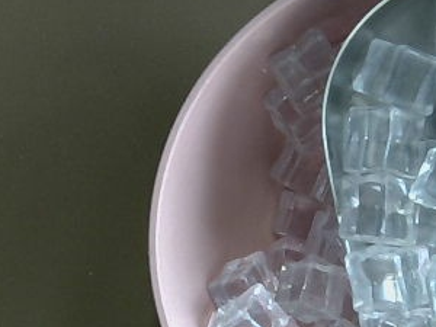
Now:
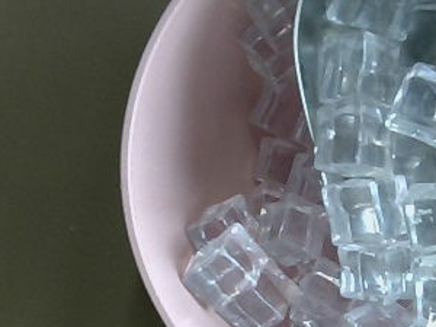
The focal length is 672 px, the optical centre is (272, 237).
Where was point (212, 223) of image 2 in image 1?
[234, 281]
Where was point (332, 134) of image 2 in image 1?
[356, 202]
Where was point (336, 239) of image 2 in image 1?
[357, 305]
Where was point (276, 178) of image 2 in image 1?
[296, 233]
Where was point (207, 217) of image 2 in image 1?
[228, 273]
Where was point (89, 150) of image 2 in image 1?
[110, 197]
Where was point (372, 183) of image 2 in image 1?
[395, 255]
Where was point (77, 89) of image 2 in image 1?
[100, 136]
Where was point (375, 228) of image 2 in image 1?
[397, 296]
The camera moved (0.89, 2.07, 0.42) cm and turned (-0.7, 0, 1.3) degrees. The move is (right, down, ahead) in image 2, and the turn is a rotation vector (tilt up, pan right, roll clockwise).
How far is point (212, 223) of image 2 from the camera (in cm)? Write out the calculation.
Match in image 1: (234, 281)
Lens distortion: small
Without the rotation = (234, 281) rotated by (0.7, 0, -1.3) degrees = (235, 274)
Shift in y = 274 − 223 = 51 px
Pixels from centre = 274 − 237 = 37 px
Depth = (focal length × move down − pixels from centre × move ahead) / shift = (672 × 2.07 − 37 × 0.42) / 51 = (1391.04 − 15.54) / 51 = 1375.5 / 51 = 27.0 cm
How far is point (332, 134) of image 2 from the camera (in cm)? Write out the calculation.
Match in image 1: (356, 202)
Lens distortion: small
Without the rotation = (356, 202) rotated by (0.7, 0, -1.3) degrees = (355, 192)
Shift in y = 192 − 134 = 58 px
Pixels from centre = 192 − 237 = -45 px
Depth = (focal length × move down − pixels from centre × move ahead) / shift = (672 × 2.07 − (-45) × 0.42) / 58 = (1391.04 − (-18.9)) / 58 = 1409.94 / 58 = 24.3 cm
